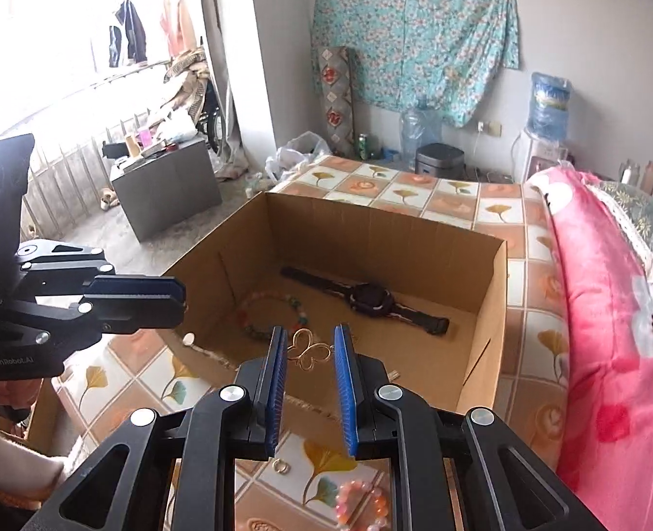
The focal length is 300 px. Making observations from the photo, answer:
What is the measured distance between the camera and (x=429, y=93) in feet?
5.223

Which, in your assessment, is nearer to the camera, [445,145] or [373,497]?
[373,497]

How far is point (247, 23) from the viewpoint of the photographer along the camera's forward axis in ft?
4.022

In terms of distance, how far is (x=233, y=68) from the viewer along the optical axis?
1460mm

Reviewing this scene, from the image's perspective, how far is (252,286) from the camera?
403mm

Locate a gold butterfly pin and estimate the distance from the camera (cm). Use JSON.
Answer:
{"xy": [310, 351], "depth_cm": 31.9}

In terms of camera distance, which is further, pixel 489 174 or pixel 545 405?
pixel 489 174

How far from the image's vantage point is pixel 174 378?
11.76 inches

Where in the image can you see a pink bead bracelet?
[363, 509]

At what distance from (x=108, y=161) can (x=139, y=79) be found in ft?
2.567

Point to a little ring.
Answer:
(281, 467)

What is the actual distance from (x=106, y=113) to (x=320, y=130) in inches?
71.86

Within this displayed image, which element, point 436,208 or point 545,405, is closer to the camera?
point 545,405

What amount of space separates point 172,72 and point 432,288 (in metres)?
2.229

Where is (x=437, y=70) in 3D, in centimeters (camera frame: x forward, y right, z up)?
(147.3, 69.6, 119.9)

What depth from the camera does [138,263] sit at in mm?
1291

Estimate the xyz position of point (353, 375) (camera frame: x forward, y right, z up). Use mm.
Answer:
(87, 8, -34)

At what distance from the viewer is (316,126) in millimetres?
1941

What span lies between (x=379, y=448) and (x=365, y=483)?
19.4 centimetres

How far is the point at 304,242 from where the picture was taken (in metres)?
0.402
